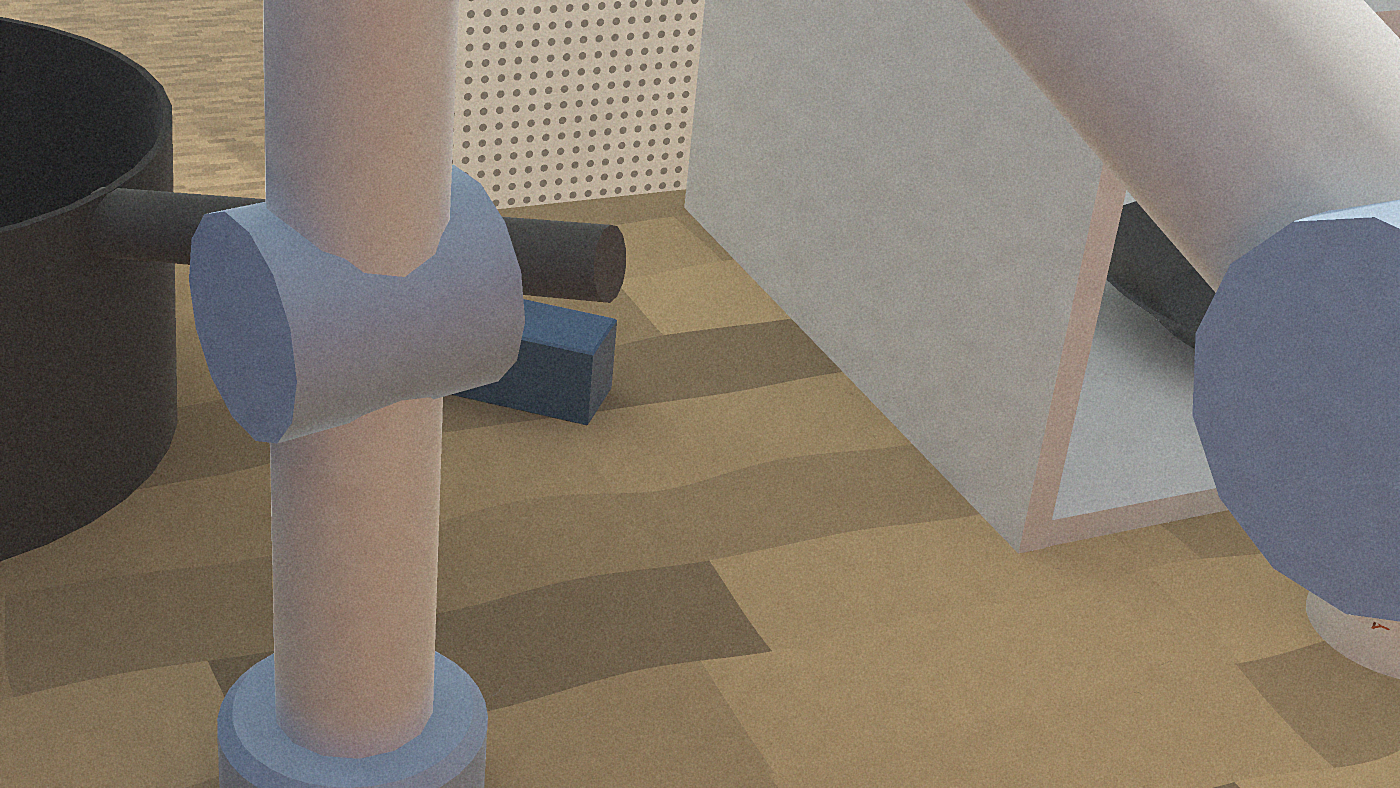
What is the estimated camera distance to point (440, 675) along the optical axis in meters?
0.534

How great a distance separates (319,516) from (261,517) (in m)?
0.195

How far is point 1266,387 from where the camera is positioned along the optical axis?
0.857 ft

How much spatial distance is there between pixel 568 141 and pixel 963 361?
148.8cm

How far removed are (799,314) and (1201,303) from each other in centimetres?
17.3

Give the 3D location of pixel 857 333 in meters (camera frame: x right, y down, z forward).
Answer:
(0.062, -0.024, 0.758)

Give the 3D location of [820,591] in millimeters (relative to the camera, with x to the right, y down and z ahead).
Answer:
(40, 66, 644)

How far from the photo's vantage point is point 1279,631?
0.649 m

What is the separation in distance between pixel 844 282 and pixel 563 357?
12.4 cm

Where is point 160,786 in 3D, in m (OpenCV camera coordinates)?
(-0.149, 0.108, 0.536)

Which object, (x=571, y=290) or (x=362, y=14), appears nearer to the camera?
(x=362, y=14)

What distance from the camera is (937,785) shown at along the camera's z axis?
0.567 m

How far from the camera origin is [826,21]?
746mm

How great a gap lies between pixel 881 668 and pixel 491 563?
13.3cm

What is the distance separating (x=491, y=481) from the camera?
26.85 inches

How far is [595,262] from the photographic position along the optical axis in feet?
1.733

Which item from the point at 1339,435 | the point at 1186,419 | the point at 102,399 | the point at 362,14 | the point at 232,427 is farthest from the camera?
the point at 1186,419

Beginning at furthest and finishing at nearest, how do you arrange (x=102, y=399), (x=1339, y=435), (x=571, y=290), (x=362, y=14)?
(x=102, y=399) > (x=571, y=290) > (x=362, y=14) > (x=1339, y=435)

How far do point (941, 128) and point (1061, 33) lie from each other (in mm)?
412

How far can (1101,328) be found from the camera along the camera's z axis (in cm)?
80.2

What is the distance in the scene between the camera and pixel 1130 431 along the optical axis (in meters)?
0.732

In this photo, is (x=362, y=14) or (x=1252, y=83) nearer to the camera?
(x=1252, y=83)

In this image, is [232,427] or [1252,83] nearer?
[1252,83]
